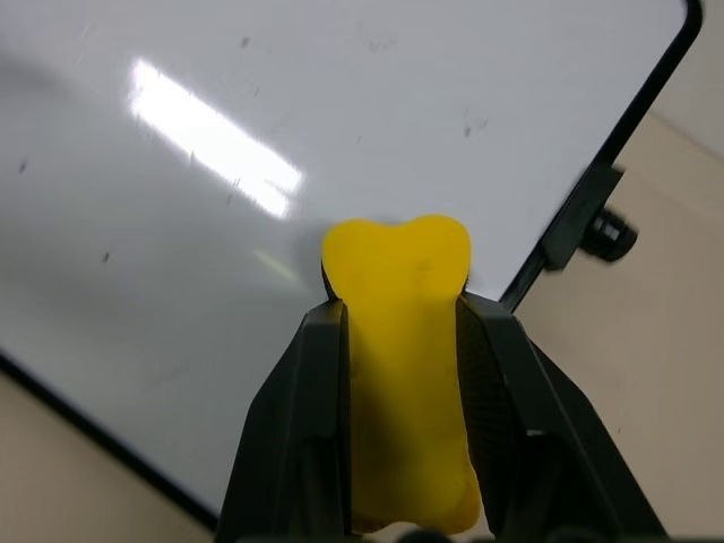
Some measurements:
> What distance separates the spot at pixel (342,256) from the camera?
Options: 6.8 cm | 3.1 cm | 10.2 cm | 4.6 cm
10.2 cm
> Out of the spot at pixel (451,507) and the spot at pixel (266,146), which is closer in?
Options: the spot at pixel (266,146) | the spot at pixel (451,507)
the spot at pixel (451,507)
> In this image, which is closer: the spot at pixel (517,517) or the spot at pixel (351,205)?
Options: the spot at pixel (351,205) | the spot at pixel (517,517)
the spot at pixel (517,517)
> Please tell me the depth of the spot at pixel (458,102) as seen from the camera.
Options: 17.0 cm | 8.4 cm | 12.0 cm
12.0 cm
